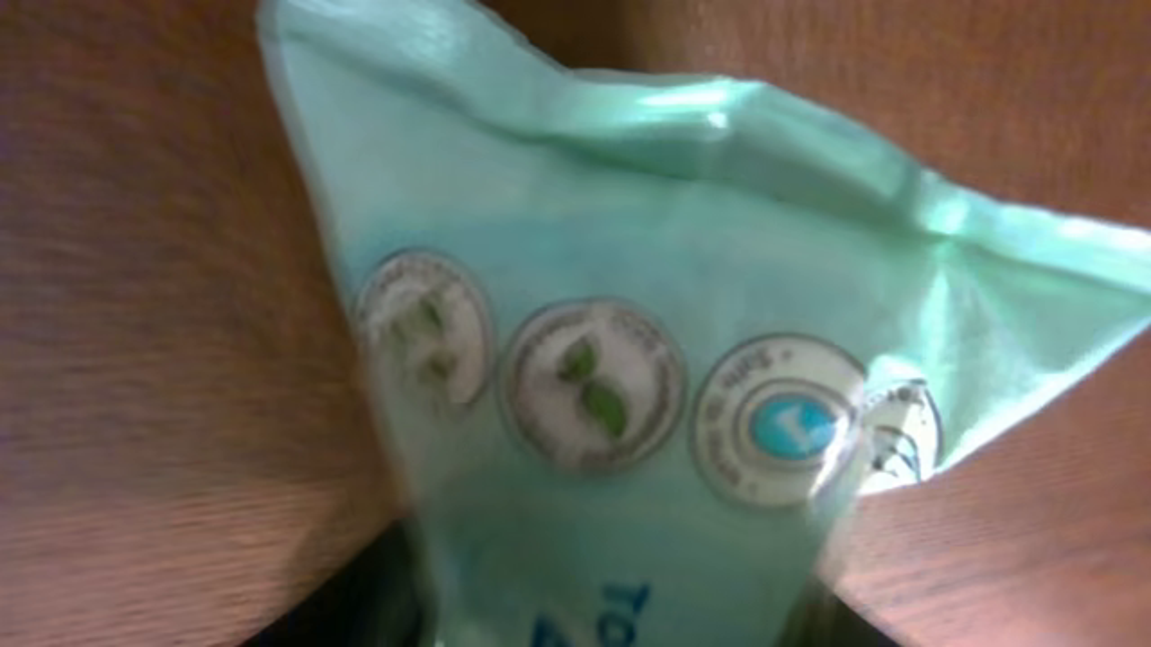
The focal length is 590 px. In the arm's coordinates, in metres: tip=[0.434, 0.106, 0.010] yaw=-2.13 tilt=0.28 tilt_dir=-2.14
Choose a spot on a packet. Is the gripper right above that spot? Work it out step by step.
Packet: pixel (705, 322)
Going straight down, the gripper lands at: (544, 470)
Error right in the image ≈ 0.021 m
Error up in the image ≈ 0.034 m
Image right, in the arm's axes = (cos(yaw), sin(yaw)) = (cos(-2.13), sin(-2.13)) = (-0.531, -0.848)
Image up, in the arm's axes = (-sin(yaw), cos(yaw)) = (0.848, -0.531)
Move = error right × image right + error up × image up = 0.021 × (-0.531, -0.848) + 0.034 × (0.848, -0.531) = (0.018, -0.036) m
Target = tip + move = (0.434, 0.106) + (0.018, -0.036) = (0.452, 0.070) m
Length of the move = √(0.018² + (-0.036)²) = 0.040 m
Lined up (within 0.02 m)? 0.040 ≥ 0.02, so no
